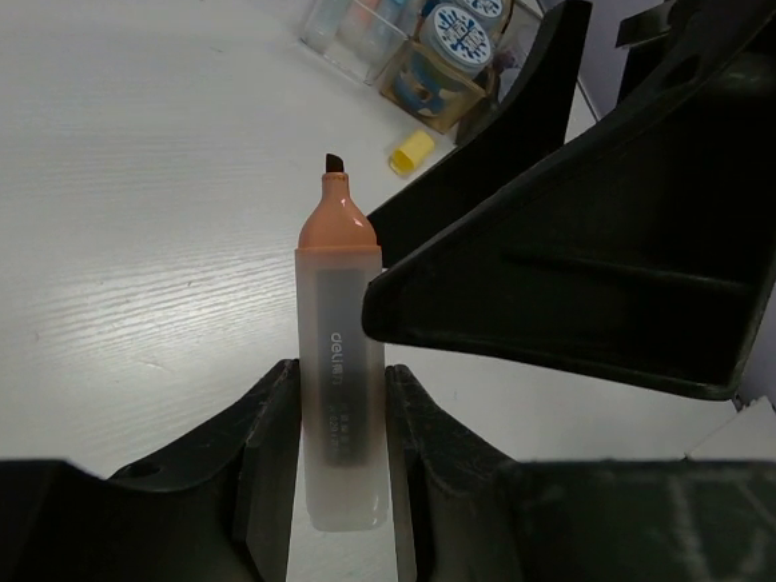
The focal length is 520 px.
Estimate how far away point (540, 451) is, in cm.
42.0
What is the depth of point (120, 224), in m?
0.318
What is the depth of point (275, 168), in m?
0.386
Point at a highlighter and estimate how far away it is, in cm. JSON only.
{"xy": [338, 255], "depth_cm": 13.8}
